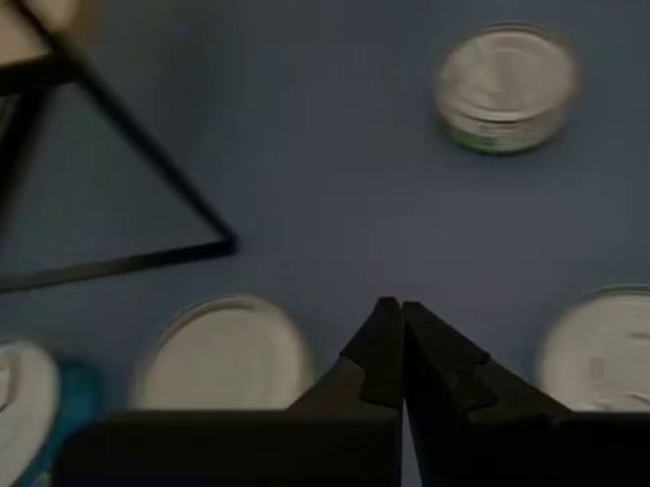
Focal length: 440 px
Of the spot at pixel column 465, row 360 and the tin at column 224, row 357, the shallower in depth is the spot at pixel column 465, row 360.
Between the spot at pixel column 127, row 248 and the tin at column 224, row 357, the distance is 0.132 meters.
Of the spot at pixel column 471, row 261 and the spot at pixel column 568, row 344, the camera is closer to the spot at pixel column 568, row 344.
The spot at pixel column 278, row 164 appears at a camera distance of 0.306 meters.
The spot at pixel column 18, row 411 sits 0.230 meters from the camera.
